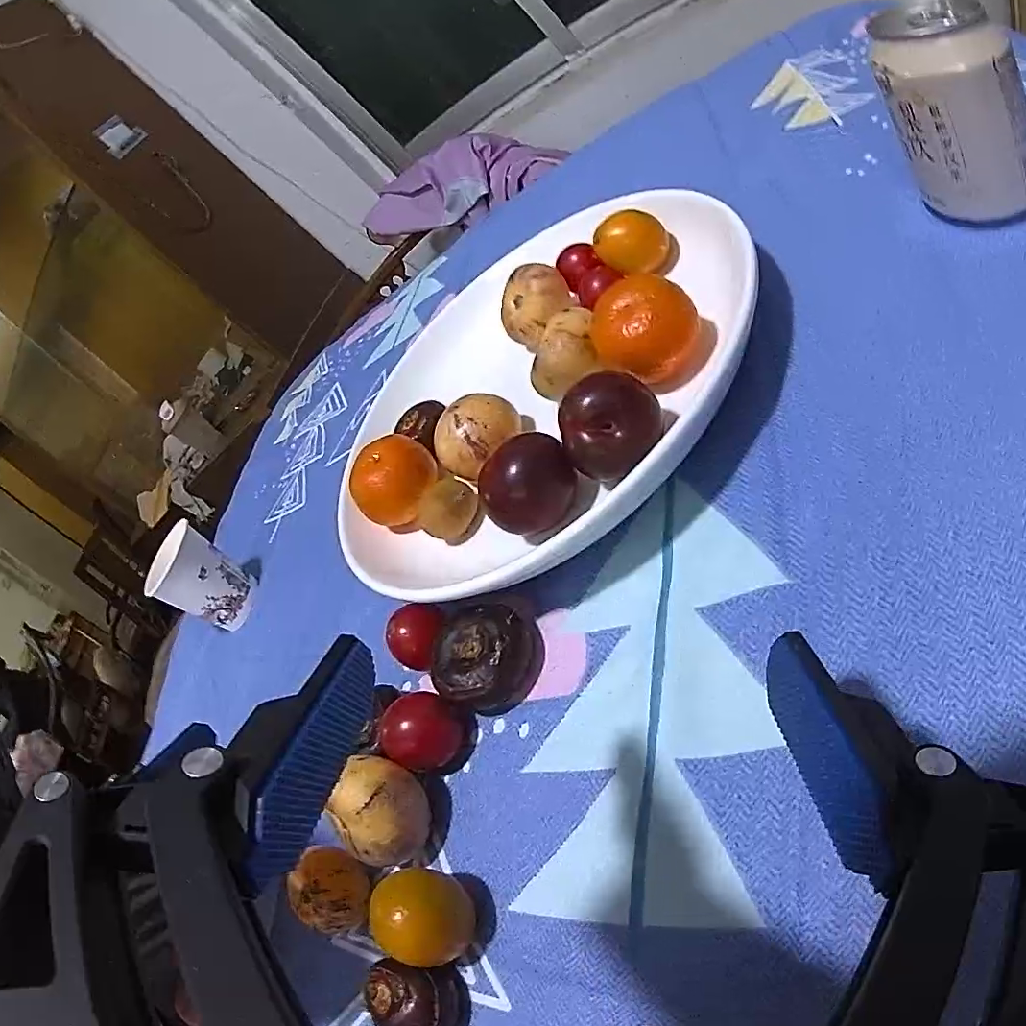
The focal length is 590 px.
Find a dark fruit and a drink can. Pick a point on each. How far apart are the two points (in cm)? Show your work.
Dark fruit: pixel (608, 417), depth ≈ 20.6 cm
Drink can: pixel (944, 70), depth ≈ 14.2 cm
Offset in the image plane ≈ 17.5 cm
Depth offset = 20.6 - 14.2 = 6.4 cm
Straight-line distance = √(offset in the image plane² + depth offset²) = √(17.5² + 6.4²) = 18.6 cm
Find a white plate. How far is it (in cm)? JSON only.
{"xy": [465, 351], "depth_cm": 38.0}
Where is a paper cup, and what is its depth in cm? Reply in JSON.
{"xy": [193, 577], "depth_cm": 39.0}
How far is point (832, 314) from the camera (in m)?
0.222
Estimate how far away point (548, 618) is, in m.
0.227
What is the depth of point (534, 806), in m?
0.181
